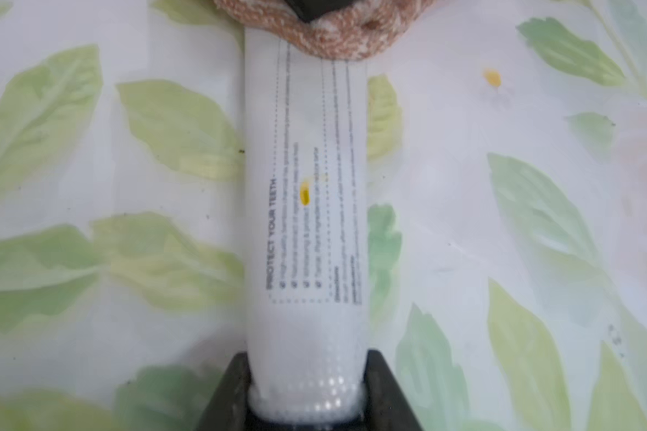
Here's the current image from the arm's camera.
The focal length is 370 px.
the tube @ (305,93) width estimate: 3 centimetres
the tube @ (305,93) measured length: 10 centimetres
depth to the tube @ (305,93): 12 centimetres
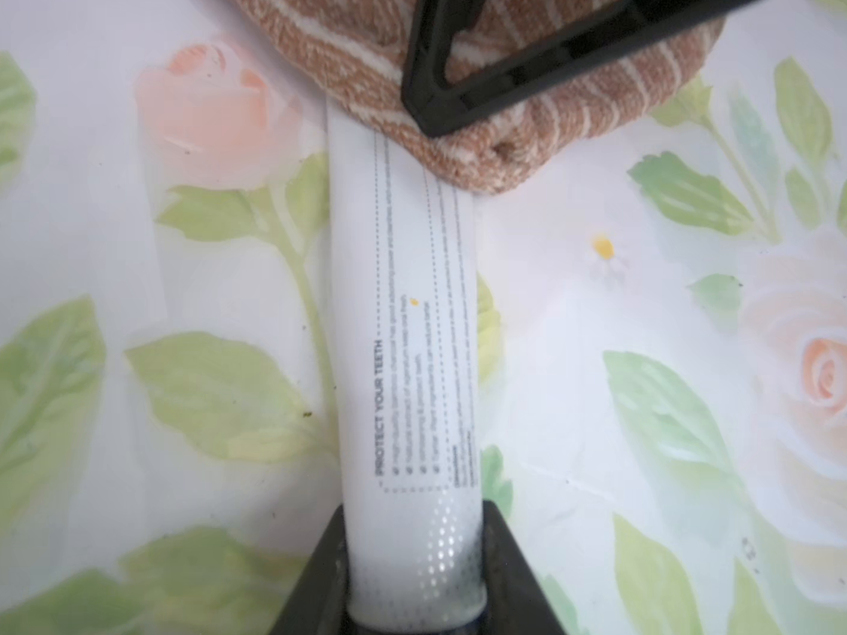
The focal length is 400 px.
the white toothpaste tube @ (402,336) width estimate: 4 centimetres
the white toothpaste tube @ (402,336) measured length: 11 centimetres
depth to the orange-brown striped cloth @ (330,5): 11 centimetres
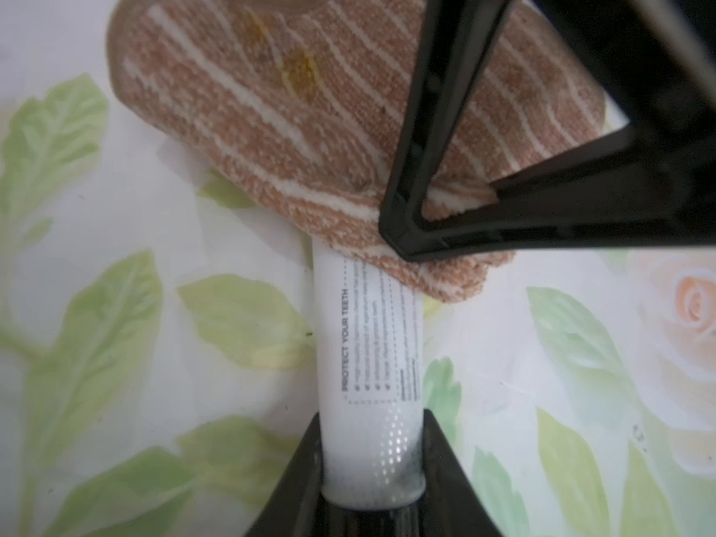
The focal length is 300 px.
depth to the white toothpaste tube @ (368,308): 9 centimetres
